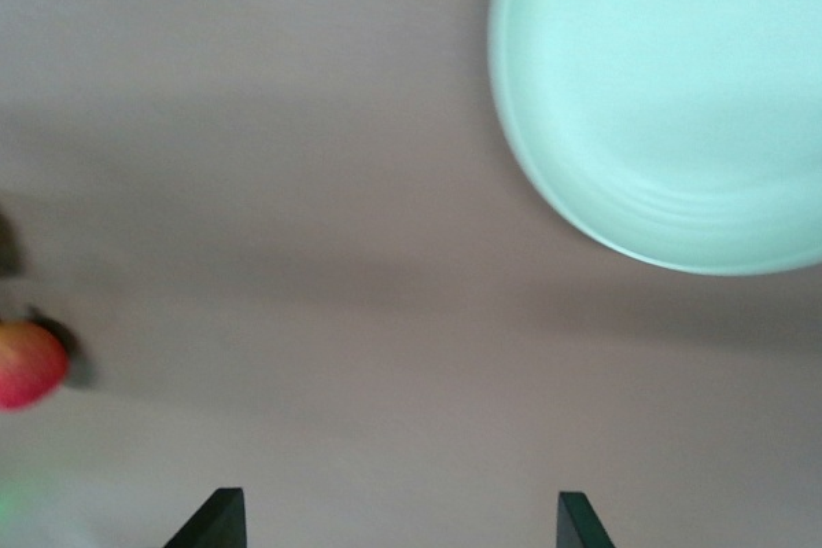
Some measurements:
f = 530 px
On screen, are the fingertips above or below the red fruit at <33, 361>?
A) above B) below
B
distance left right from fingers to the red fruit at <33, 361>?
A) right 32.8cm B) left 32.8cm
B
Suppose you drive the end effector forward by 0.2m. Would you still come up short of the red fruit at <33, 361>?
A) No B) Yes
B
